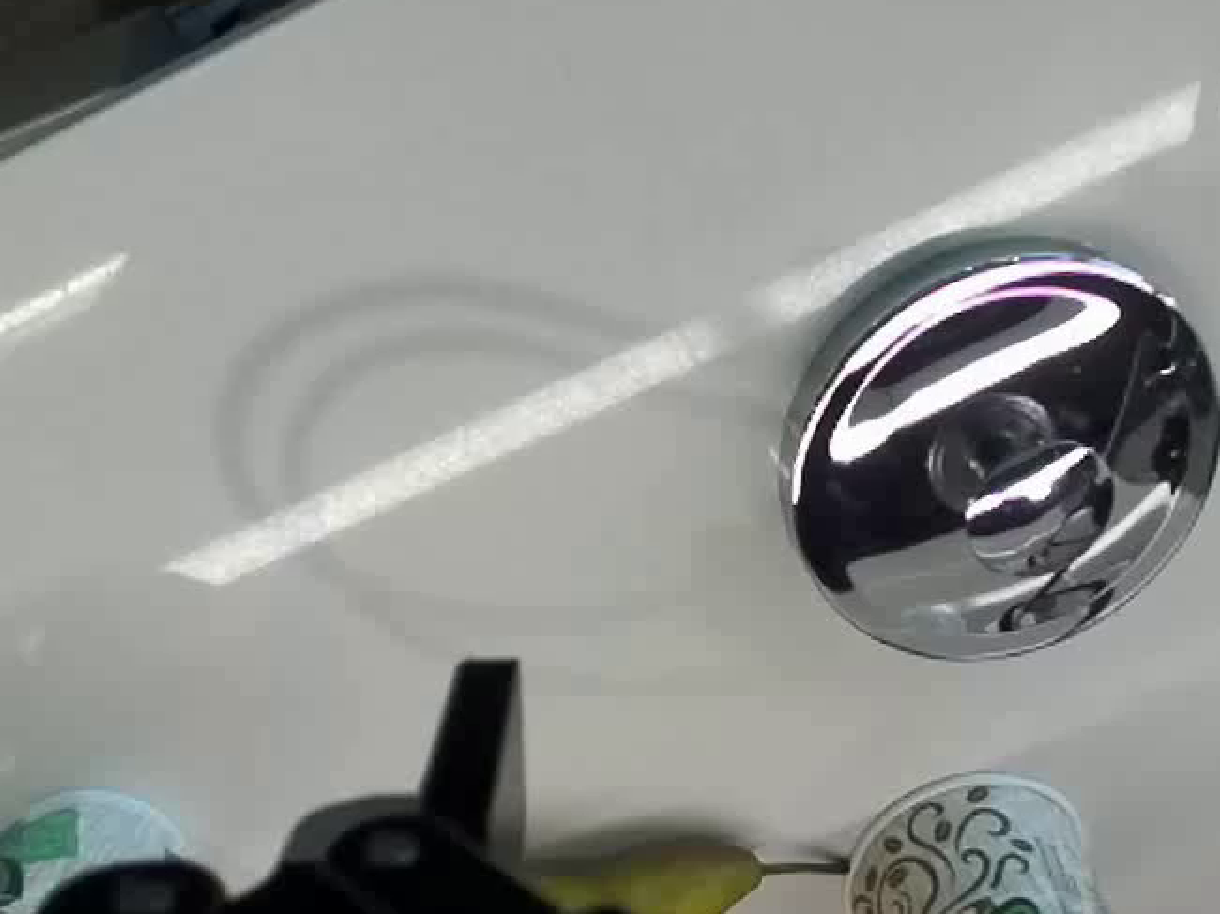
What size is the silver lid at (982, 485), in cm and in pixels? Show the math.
Physical size: about 12.9 cm
Endpoints: (910, 650), (1087, 250)
Apparent size = sqrt((1087 - 910)^2 + (650 - 250)^2) = 437 px
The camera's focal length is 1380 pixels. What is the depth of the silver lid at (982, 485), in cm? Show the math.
Distance = focal length * physical size / apparent size = 1380 * 12.9 / 437 = 40.7 cm
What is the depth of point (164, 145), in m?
0.340
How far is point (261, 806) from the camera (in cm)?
43.5
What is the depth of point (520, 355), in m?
0.377
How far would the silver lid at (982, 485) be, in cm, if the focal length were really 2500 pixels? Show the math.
Distance = focal length * physical size / apparent size = 2500 * 12.9 / 437 = 73.8 cm
